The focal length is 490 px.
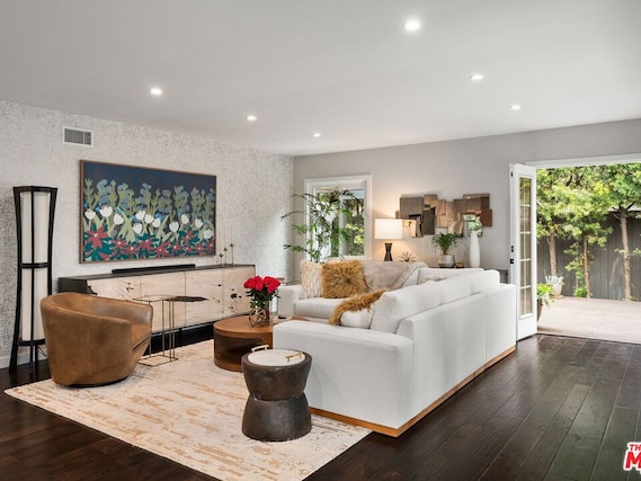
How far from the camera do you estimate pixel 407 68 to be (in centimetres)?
370

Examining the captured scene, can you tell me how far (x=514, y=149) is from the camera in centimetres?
618

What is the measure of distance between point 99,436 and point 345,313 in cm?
173

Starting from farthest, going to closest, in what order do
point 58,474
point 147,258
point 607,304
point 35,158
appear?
1. point 607,304
2. point 147,258
3. point 35,158
4. point 58,474

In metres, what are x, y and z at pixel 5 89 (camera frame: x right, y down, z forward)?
(-2.75, -1.32, 4.26)

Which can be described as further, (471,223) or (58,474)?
(471,223)

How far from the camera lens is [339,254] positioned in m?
7.89

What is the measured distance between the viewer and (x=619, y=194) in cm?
927

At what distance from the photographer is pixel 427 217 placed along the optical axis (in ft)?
22.3

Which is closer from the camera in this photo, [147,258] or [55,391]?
[55,391]

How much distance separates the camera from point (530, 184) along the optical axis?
607 cm

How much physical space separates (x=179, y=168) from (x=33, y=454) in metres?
4.15

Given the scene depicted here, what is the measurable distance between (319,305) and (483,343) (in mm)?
1703

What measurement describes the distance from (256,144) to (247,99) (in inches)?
95.0

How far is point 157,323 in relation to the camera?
557cm

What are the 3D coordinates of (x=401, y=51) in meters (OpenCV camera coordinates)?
(0.55, -1.29, 3.34)

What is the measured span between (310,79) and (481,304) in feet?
8.00

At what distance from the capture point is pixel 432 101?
15.3 ft

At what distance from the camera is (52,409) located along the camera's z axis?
3.45 meters

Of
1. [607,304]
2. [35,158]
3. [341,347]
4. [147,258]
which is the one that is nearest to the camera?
[341,347]

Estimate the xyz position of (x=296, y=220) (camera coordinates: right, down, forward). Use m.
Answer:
(-0.39, -0.34, 8.15)

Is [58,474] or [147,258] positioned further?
[147,258]

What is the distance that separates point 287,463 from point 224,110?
3.58 meters
